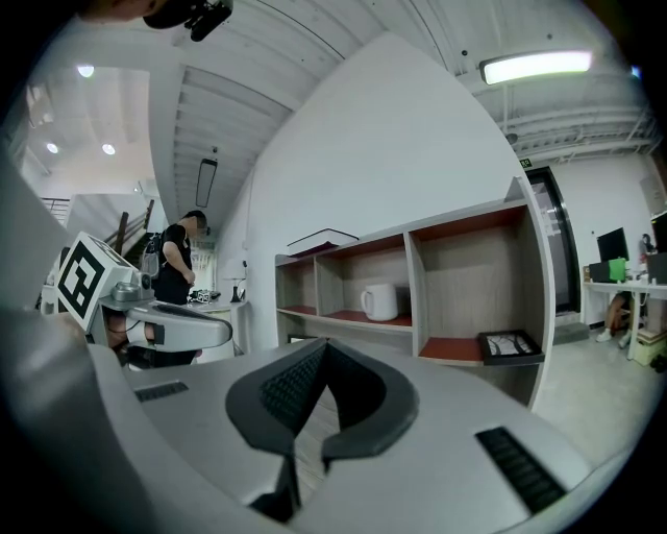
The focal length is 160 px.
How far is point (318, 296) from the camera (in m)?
0.511
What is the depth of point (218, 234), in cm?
384.8
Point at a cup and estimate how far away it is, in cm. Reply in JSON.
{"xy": [378, 304], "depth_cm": 37.3}
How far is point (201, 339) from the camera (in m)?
0.114
